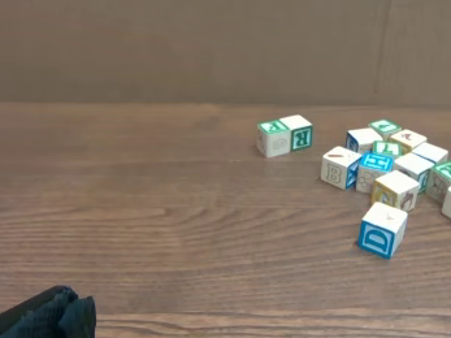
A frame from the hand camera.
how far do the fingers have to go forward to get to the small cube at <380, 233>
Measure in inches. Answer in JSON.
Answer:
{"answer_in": 8}
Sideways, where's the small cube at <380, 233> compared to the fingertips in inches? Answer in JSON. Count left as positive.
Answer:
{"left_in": -3}
